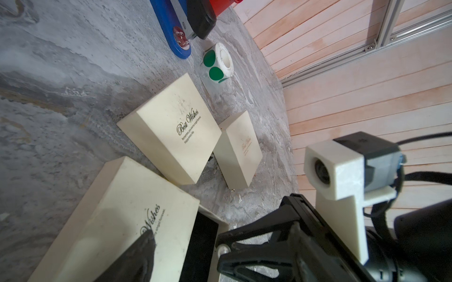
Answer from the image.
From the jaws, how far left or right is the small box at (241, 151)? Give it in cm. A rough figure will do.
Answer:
3 right
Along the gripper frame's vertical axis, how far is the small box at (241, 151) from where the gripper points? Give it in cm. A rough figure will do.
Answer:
3 down
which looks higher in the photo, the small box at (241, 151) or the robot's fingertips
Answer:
the small box at (241, 151)
